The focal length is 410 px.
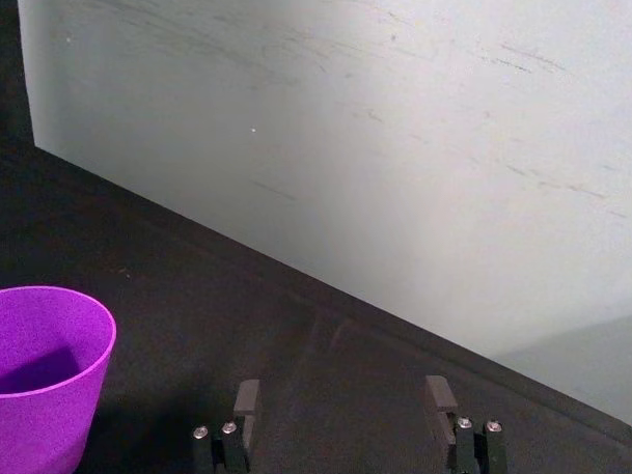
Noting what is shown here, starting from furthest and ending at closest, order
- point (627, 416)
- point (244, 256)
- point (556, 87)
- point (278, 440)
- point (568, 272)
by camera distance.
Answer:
point (627, 416)
point (568, 272)
point (556, 87)
point (244, 256)
point (278, 440)

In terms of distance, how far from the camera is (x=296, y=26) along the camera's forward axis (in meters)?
0.63

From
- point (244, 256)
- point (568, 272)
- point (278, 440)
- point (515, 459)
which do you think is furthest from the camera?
point (568, 272)

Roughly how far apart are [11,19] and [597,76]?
35.23 inches

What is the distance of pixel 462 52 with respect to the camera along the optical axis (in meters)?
0.57

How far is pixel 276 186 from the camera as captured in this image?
0.73 m

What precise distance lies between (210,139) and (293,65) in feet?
0.67

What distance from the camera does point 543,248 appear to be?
62.8 centimetres

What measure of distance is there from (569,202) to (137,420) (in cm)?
61.3

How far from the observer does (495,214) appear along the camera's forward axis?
0.63m

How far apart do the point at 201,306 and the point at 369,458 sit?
0.17m

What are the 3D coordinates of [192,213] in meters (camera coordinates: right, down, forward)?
(-0.245, -0.047, 0.811)

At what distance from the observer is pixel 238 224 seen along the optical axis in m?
0.79

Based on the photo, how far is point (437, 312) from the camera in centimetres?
72.3

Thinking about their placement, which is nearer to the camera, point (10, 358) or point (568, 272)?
point (10, 358)

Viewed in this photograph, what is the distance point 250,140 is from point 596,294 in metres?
0.61

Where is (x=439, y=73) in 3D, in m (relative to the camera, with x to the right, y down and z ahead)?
(0.178, -0.237, 0.590)

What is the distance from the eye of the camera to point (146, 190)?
0.83 metres

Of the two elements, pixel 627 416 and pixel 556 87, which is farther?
pixel 627 416

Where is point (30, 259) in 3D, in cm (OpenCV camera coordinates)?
(-23.0, 1.8, 32.6)

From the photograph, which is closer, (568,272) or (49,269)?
(49,269)

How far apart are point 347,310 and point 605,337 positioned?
0.51 m

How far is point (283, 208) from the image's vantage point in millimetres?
744
